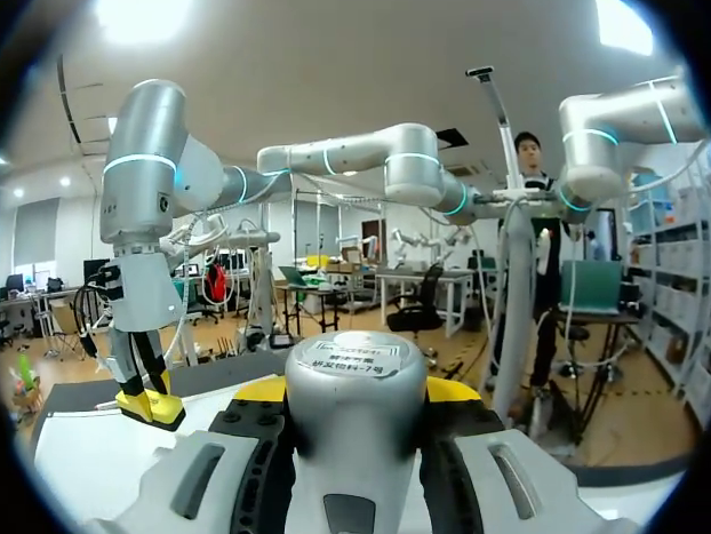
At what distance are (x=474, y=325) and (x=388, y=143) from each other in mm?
3245

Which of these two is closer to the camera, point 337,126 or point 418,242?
point 337,126

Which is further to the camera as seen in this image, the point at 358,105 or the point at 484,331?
the point at 484,331

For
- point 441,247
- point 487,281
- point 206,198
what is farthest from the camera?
point 487,281

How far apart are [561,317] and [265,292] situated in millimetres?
2159

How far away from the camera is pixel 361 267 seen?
429.6cm

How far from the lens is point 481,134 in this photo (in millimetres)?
2498

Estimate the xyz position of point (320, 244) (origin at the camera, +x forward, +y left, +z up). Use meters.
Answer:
(4.861, 0.706, 0.464)

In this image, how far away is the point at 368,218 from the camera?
5.79 meters

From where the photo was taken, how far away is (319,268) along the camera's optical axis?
4585 mm

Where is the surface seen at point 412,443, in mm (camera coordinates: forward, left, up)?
(69, -20, -64)

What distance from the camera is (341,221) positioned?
5474mm

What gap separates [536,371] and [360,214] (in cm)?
505.1

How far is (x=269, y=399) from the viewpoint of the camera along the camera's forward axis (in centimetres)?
7.8

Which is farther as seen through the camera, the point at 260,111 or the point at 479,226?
the point at 479,226

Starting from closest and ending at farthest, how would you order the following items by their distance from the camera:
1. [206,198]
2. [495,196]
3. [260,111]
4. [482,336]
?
[206,198] → [495,196] → [260,111] → [482,336]

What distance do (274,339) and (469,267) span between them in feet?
12.91

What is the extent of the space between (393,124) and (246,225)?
206.6 cm

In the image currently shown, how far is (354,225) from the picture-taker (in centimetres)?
565.3

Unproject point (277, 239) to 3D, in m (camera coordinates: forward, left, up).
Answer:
(1.910, 0.643, 0.228)

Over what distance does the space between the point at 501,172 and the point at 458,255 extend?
73.53 inches

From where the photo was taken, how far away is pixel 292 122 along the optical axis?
2489mm

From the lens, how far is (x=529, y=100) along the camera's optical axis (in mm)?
1509
